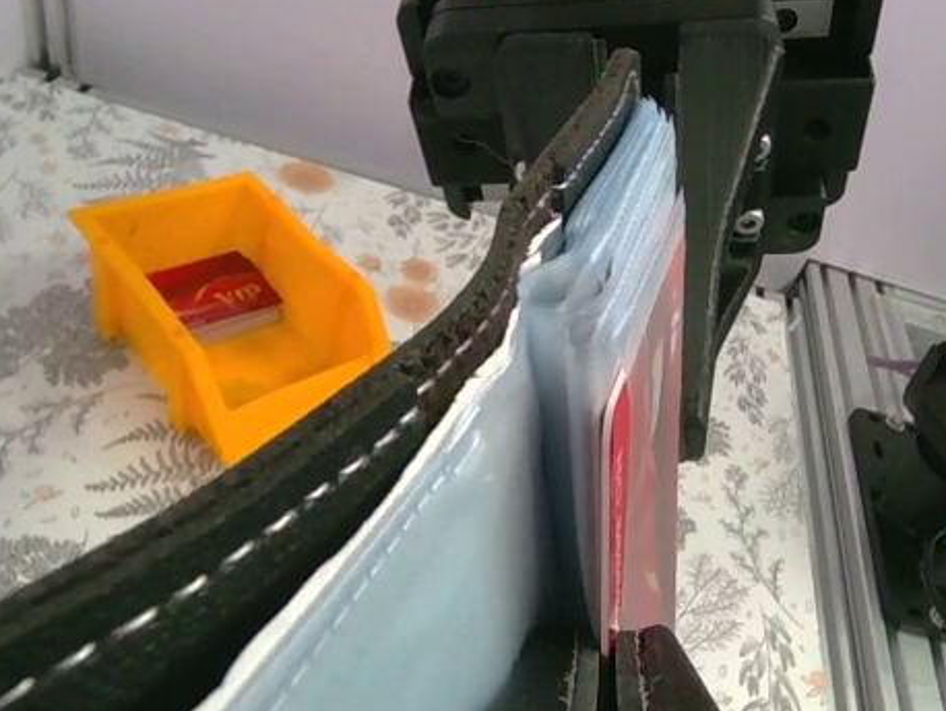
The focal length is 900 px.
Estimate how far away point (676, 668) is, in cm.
7.9
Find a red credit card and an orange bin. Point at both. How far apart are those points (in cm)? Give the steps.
Red credit card: at (219, 292), depth ≈ 59.2 cm
Orange bin: at (166, 240), depth ≈ 57.1 cm
Difference in the image plane ≈ 4.1 cm
Depth difference = 59.2 - 57.1 = 2.1 cm
Total distance = √(difference in the image plane² + depth difference²) = √(4.1² + 2.1²) = 4.6 cm
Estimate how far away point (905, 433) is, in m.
0.703
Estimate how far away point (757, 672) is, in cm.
51.7
